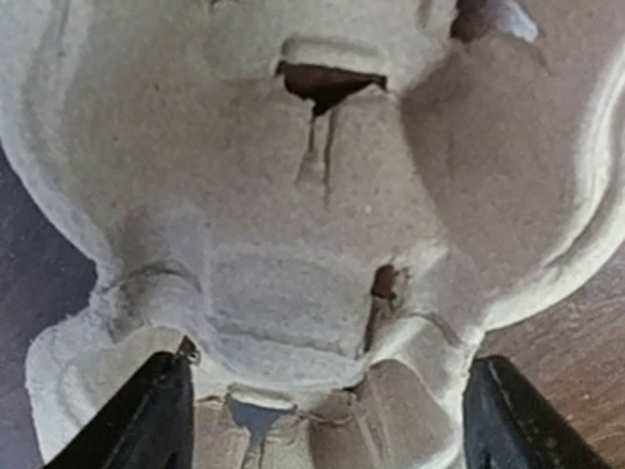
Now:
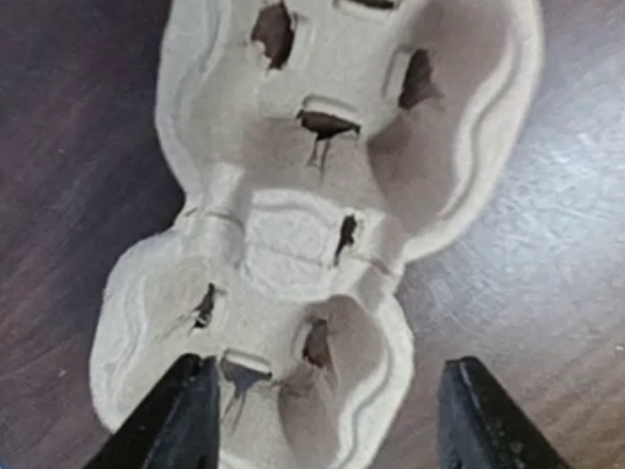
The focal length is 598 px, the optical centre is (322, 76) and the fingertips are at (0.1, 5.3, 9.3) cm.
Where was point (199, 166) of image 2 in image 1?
[102, 219]
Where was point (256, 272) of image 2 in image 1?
[238, 368]
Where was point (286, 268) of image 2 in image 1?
[284, 360]
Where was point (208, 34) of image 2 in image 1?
out of view
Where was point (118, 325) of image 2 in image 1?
[58, 423]
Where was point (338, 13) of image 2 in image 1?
out of view
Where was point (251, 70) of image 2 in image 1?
[178, 11]
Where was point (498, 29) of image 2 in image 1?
out of view
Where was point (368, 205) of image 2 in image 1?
[415, 237]
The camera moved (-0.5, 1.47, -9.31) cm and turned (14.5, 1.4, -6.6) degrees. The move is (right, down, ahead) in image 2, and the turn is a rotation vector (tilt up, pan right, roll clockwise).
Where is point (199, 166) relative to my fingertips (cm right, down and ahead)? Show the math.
In image 1: (102, 219)
Lens distortion: significant, but it mostly cancels in the depth
Corrected for the turn = (102, 219) rotated by (-14.5, -1.4, 6.6) degrees = (37, 364)
Parallax in y = 364 - 166 = 198 px
Pixels from centre = 364 - 76 = 288 px
Depth = (focal length * move down - pixels from centre * move ahead) / parallax = (598 * 1.47 - 288 * (-9.31)) / 198 = (879.06 - (-2681.28)) / 198 = 3560.34 / 198 = 18.0 cm
Right of the camera = (x - centre x) * depth / focal length = (199 - 322) * 18.0 / 598 = -3.7 cm
Down from the camera = (y - centre y) * depth / focal length = (166 - 76) * 18.0 / 598 = 2.7 cm
From the fingertips = (right, down, depth) - fingertips = (-3.7, 2.7, 18.0) - (0.1, 5.3, 9.3) = (-3.8, -2.6, 8.7) cm
Between the fingers? no
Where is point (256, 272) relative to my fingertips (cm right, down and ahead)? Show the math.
In image 1: (238, 368)
Lens distortion: significant, but it mostly cancels in the depth
Corrected for the turn = (238, 368) rotated by (-14.5, -1.4, 6.6) degrees = (158, 573)
Parallax in y = 573 - 272 = 301 px
Pixels from centre = 573 - 76 = 497 px
Depth = (focal length * move down - pixels from centre * move ahead) / parallax = (598 * 1.47 - 497 * (-9.31)) / 301 = (879.06 - (-4627.07)) / 301 = 5506.13 / 301 = 18.3 cm
Right of the camera ~ -2.1 cm
Down from the camera ~ 6.2 cm
From the fingertips = (right, down, depth) - fingertips = (-2.1, 6.2, 18.3) - (0.1, 5.3, 9.3) = (-2.2, 0.9, 9.0) cm
Between the fingers? no
